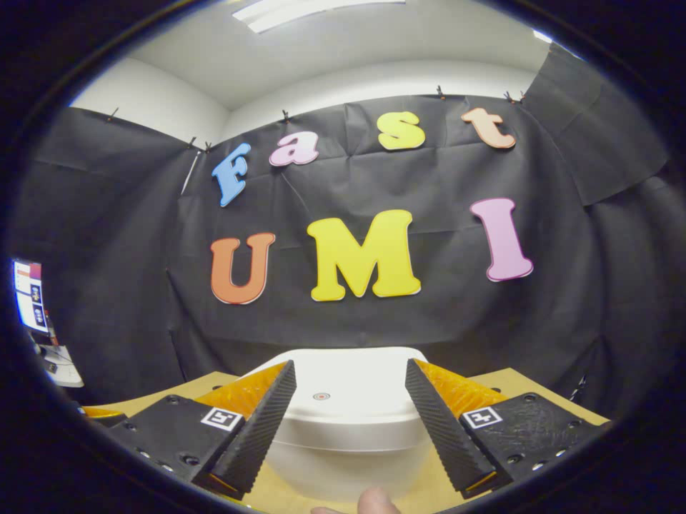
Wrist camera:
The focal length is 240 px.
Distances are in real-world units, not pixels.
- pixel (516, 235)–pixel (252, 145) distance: 121.5 cm
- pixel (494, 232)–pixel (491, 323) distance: 31.4 cm
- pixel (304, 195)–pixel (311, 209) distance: 7.7 cm
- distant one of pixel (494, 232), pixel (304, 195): pixel (304, 195)
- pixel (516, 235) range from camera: 54.8 cm
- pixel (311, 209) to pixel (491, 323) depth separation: 23.1 cm
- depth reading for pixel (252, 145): 95.2 cm
